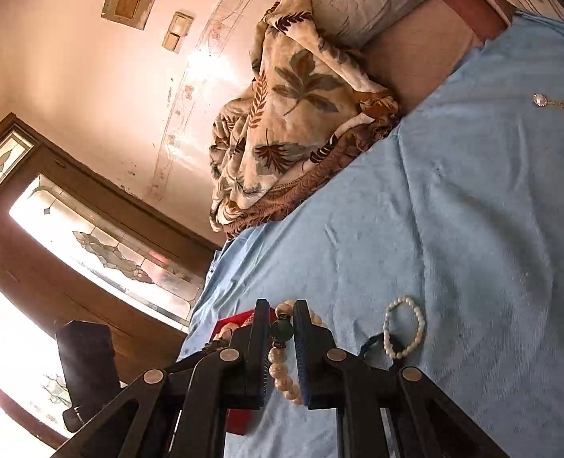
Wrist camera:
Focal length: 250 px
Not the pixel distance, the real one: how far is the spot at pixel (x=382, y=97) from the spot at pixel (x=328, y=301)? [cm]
40.6 centimeters
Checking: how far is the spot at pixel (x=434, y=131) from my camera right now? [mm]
311 millimeters
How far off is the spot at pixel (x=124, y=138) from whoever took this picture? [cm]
111.9 centimeters
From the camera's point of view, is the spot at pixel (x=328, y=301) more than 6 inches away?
Yes
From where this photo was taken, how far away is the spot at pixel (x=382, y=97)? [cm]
42.1 centimeters
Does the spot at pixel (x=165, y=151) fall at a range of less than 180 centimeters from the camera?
Yes
